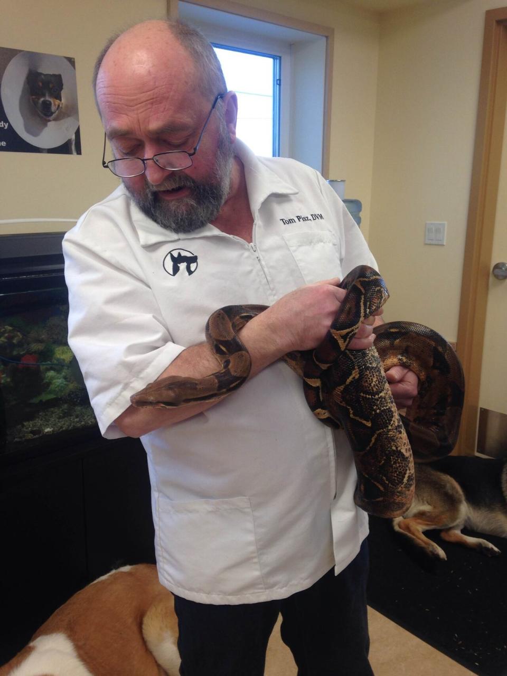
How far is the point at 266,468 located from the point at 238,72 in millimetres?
3125

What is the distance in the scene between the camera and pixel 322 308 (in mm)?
1157

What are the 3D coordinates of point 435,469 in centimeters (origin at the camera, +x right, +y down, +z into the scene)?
(110, 79, 317)

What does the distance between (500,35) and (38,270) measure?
10.0 ft

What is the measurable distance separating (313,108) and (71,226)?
203 centimetres

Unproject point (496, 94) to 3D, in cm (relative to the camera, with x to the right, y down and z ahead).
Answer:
(154, -154, 332)

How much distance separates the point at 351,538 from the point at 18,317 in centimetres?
164

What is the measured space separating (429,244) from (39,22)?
9.00 feet

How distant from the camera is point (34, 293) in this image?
2244 mm

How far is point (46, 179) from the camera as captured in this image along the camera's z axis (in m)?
2.51

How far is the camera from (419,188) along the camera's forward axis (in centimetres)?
377

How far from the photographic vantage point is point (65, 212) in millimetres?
2598

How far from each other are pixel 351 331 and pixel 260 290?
27 centimetres

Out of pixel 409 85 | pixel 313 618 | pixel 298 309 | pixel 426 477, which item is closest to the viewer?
pixel 298 309

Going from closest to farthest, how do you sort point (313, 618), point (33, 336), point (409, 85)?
point (313, 618) → point (33, 336) → point (409, 85)

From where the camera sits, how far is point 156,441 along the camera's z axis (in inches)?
51.2

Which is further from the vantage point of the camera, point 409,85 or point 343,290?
point 409,85

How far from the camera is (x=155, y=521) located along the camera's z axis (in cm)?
138

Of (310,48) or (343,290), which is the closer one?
(343,290)

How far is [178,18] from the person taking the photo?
4.33 ft

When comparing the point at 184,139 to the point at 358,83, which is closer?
the point at 184,139

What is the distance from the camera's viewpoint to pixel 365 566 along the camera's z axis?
157cm

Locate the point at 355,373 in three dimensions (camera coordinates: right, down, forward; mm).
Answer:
(257, 90, 1320)
